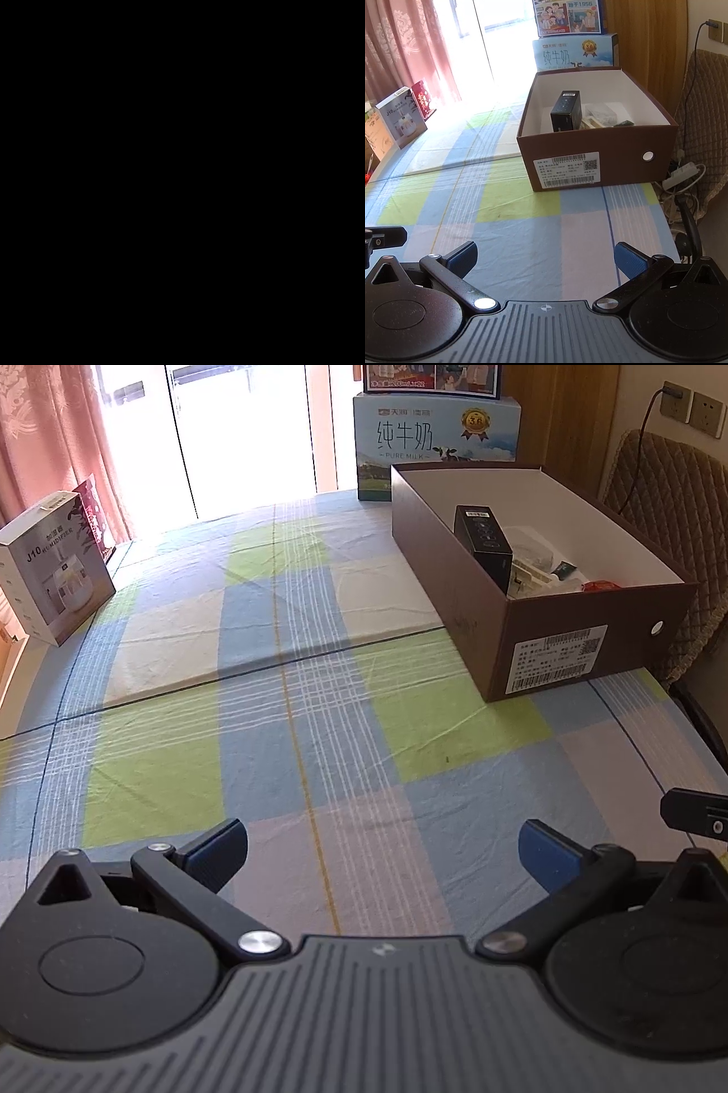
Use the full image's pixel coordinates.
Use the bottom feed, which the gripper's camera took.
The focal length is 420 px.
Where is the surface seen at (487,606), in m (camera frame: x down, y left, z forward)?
(-0.098, -0.099, 0.317)

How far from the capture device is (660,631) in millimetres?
346

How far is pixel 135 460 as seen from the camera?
3.815 ft

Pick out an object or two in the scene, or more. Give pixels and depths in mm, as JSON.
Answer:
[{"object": "tablecloth", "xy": [301, 723], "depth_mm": 376}, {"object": "white box", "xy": [50, 566], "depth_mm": 410}, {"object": "pale blue carton", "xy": [436, 437], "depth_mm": 547}]

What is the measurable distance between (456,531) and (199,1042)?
0.56 meters

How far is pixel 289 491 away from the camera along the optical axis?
5.221 feet

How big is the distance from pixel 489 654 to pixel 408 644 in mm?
113

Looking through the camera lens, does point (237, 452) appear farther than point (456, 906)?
Yes

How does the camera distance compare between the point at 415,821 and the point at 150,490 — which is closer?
the point at 415,821

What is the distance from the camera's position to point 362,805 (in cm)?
31.8

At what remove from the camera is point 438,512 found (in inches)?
21.52

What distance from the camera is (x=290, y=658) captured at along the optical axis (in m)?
0.43

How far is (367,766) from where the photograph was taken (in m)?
0.34

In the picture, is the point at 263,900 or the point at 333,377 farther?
the point at 333,377

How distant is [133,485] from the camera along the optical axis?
1.22 meters

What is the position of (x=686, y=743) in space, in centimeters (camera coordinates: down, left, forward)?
(1.6, -31.9, 32.4)

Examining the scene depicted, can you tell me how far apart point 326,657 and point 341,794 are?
0.529 feet

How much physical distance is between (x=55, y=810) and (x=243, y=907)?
0.761 ft
